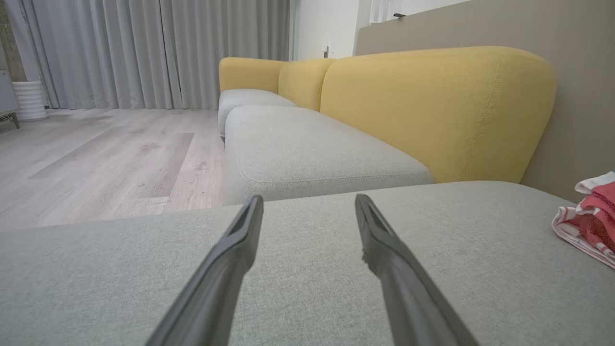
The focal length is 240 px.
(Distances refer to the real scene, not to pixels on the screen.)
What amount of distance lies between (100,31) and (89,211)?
2.891 metres

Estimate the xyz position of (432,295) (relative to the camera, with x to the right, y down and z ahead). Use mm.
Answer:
(32, 29, 60)

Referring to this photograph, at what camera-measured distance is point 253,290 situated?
0.196 m

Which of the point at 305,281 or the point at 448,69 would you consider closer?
the point at 305,281

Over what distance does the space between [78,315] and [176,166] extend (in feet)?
4.450

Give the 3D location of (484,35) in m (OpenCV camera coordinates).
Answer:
(0.657, -0.553, 0.836)

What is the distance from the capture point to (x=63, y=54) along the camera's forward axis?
2493mm

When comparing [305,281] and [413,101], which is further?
[413,101]

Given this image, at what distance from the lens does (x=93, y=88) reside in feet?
8.910

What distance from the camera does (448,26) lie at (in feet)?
3.184

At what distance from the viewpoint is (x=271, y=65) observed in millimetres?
2484

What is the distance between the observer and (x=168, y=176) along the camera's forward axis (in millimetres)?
1239

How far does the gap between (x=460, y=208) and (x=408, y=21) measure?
1.234 metres

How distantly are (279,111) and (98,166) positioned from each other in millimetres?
1080

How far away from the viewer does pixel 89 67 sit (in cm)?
261.4

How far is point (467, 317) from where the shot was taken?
183 millimetres

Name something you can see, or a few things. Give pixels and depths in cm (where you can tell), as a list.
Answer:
- yellow backrest [433,105]: 71.1 cm
- garment [589,217]

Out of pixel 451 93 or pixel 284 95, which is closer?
pixel 451 93
